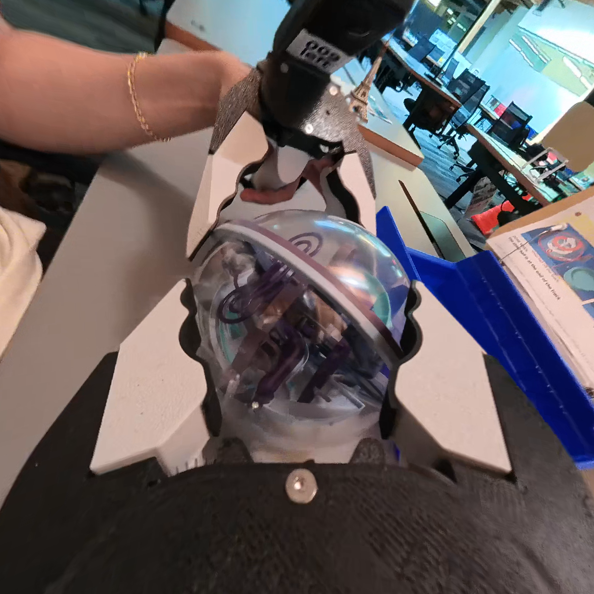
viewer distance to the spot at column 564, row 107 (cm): 434.9
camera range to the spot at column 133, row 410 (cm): 6.7
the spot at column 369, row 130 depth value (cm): 75.8
